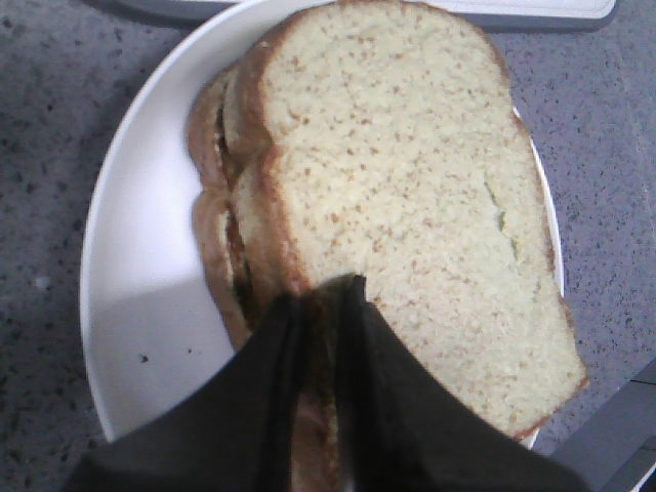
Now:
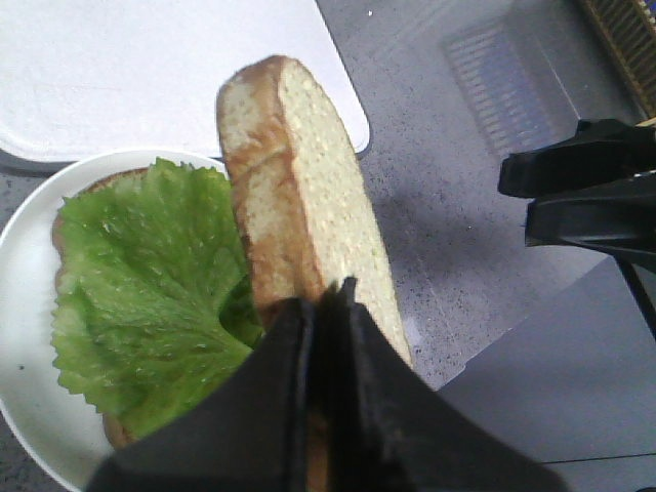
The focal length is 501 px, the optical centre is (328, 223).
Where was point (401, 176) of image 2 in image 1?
[640, 61]
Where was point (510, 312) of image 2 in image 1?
out of view
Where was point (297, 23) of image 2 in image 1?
out of view
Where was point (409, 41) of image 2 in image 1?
out of view
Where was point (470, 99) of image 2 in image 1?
out of view
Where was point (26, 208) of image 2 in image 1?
[150, 93]
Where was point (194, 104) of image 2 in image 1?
out of view
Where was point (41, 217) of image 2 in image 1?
[172, 106]
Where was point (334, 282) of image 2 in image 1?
moved
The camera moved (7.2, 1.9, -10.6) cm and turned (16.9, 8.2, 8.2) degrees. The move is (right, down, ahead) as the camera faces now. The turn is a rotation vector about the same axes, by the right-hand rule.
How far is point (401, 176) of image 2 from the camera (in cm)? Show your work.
Same point in image 1: (640, 61)
Lens distortion: small
Corrected for the turn = (640, 61) rotated by (-16.9, -8.2, -8.2) degrees = (521, 187)
Shift in x = 521 - 401 = 120 px
Pixels from centre = 521 - 328 = 193 px
Depth = (focal length * move right - pixels from centre * move ahead) / shift = (501 * 7.2 - 193 * (-10.6)) / 120 = (3607.2 - (-2045.8)) / 120 = 5653 / 120 = 47.1 cm
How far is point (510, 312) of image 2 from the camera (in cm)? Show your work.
Same point in image 1: out of view, so can't triangulate
Depth ~ 50.3 cm
